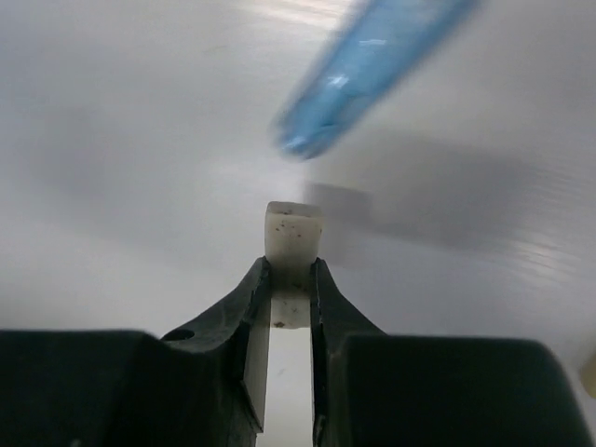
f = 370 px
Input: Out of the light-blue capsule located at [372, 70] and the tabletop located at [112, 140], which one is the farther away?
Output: the tabletop
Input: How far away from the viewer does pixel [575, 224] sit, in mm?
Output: 140 millimeters
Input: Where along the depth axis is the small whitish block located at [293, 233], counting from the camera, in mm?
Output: 131 millimeters
